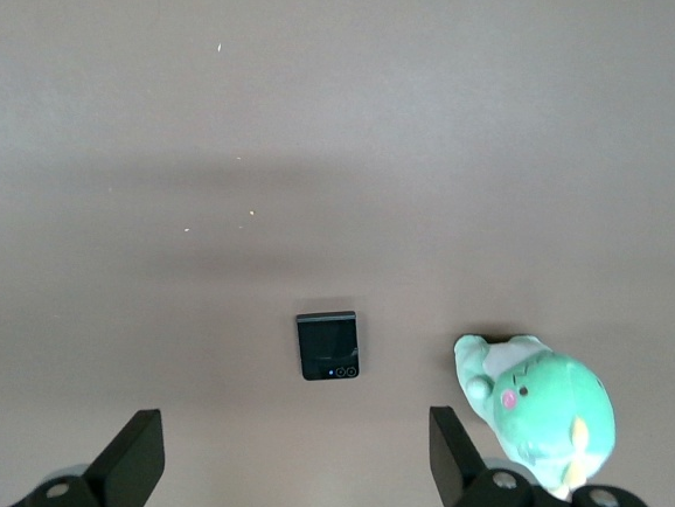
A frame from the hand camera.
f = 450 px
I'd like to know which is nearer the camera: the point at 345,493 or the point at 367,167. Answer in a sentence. It's the point at 367,167.
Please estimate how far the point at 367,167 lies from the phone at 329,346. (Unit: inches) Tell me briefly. Approximately 8.5 inches.
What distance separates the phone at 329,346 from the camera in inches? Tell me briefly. Maybe 21.5 inches.
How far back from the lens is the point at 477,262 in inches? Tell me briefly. Roughly 21.0 inches from the viewpoint.
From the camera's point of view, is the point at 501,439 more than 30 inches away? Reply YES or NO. NO
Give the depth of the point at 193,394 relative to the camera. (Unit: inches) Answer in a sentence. That's 22.8 inches.
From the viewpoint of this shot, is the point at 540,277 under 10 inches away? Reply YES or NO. NO
